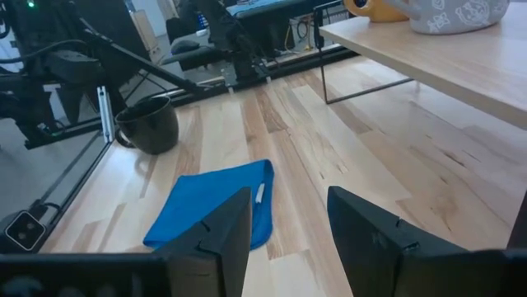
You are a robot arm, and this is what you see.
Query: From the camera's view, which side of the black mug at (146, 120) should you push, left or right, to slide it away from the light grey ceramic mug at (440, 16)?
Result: right
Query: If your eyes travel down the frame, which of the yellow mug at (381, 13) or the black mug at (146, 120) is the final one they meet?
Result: the black mug
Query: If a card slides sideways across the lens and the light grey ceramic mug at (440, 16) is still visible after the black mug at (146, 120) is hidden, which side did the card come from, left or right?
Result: left
